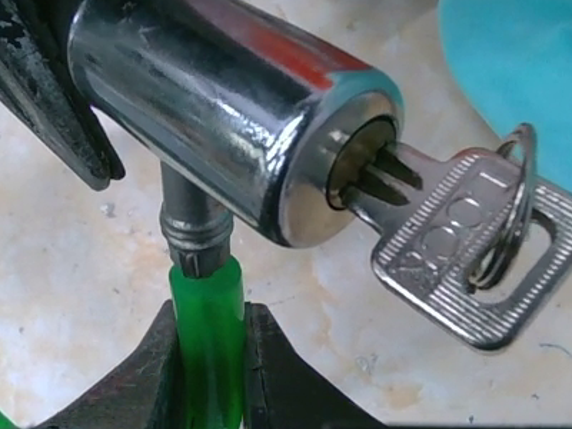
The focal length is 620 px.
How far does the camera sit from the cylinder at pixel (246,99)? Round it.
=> 3 inches.
